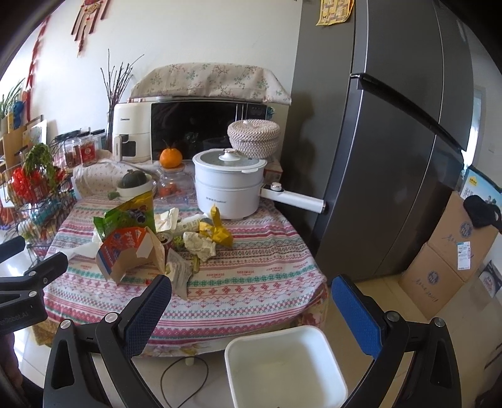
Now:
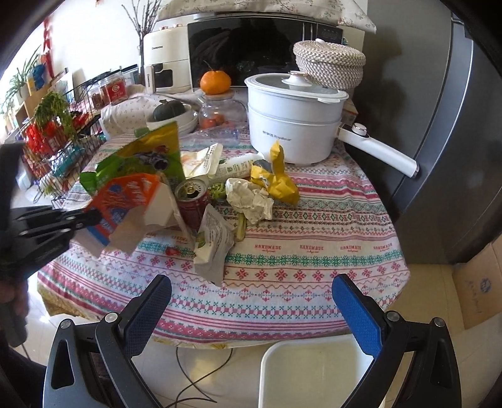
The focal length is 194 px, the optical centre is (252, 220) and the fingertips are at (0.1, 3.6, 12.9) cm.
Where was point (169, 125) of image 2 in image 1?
[148, 192]
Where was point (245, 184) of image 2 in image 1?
[196, 234]
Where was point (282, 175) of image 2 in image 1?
[220, 227]
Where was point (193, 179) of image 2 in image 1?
[162, 232]
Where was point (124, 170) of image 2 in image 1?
[120, 220]
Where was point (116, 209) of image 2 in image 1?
[115, 250]
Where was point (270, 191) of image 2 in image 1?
[213, 238]
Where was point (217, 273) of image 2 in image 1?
[183, 293]
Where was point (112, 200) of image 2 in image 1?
[114, 243]
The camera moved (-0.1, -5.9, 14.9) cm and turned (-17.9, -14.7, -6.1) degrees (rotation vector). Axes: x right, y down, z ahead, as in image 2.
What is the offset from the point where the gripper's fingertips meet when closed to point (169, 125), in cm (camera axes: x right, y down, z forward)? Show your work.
In image 1: (148, 192)
Lens distortion: too large to triangulate
Depth by eye ≈ 20.7 cm
Right of the camera ≈ -10.4 cm
Down from the camera ≈ -12.0 cm
From the fingertips = (right, down, depth) - fingertips = (-10.4, -12.0, 20.7) - (0.1, 3.6, 12.9) = (-10.5, -15.6, 7.8) cm
Would the fingertips close on that exact spot? no
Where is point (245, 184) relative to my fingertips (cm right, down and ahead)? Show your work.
In image 1: (196, 234)
Lens distortion: too large to triangulate
Depth by eye ≈ 30.2 cm
Right of the camera = (x - centre x) · depth / focal length = (245 - 252) · 30.2 / 194 = -1.1 cm
Down from the camera = (y - centre y) · depth / focal length = (184 - 220) · 30.2 / 194 = -5.6 cm
From the fingertips = (right, down, depth) - fingertips = (-1.1, -5.6, 30.2) - (0.1, 3.6, 12.9) = (-1.2, -9.2, 17.3) cm
Would the fingertips close on that exact spot? no
